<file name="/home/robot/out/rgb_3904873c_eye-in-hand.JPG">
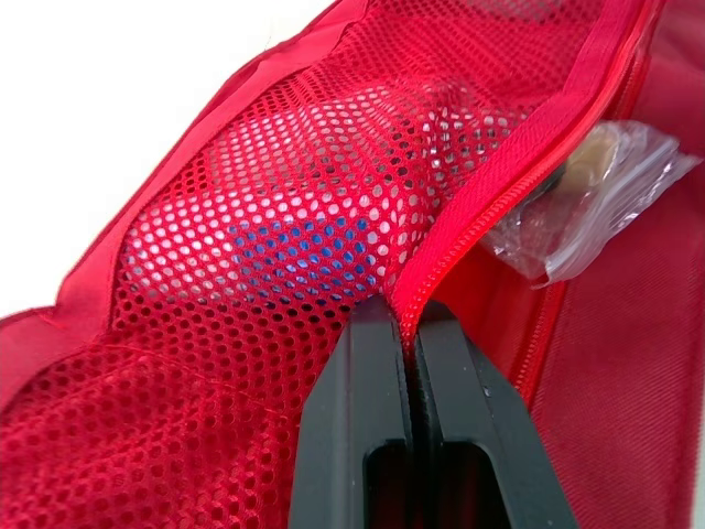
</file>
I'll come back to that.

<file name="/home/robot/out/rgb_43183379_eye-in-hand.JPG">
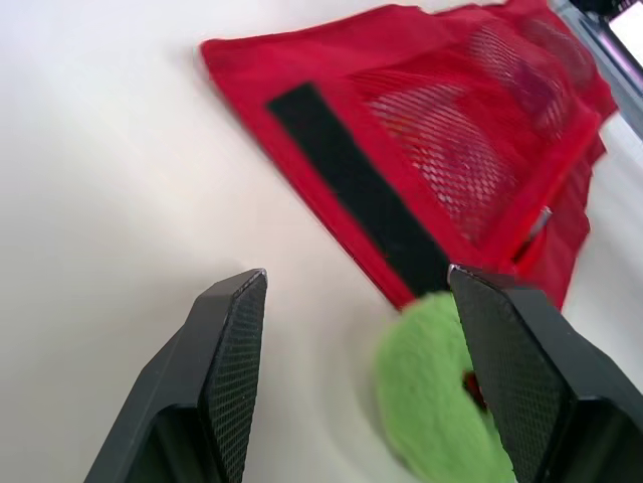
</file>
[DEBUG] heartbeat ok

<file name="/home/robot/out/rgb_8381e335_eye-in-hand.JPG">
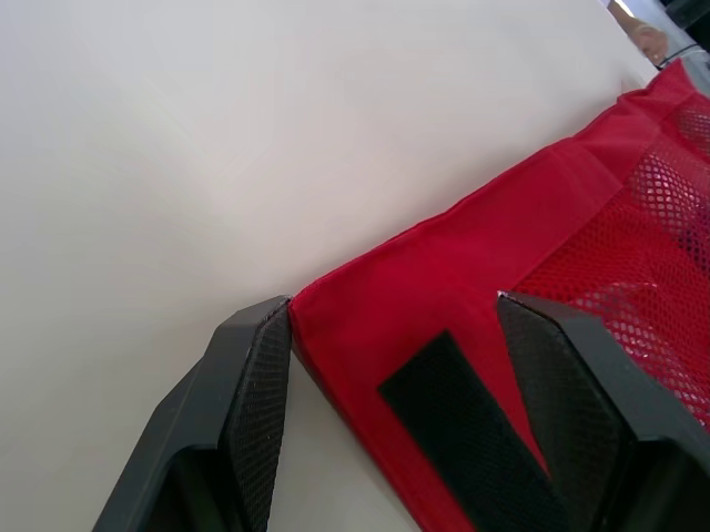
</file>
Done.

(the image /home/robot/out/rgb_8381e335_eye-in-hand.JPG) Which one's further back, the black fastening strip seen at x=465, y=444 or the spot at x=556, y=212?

spot at x=556, y=212

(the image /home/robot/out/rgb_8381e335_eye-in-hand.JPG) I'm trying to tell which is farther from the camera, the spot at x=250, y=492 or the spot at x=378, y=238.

spot at x=378, y=238

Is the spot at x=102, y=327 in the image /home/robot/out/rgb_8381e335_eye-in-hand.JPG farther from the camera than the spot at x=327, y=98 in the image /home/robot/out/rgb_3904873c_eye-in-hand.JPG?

no

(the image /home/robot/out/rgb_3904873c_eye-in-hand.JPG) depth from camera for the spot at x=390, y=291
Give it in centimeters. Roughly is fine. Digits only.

9

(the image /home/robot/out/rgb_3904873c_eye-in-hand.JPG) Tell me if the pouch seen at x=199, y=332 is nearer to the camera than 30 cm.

yes

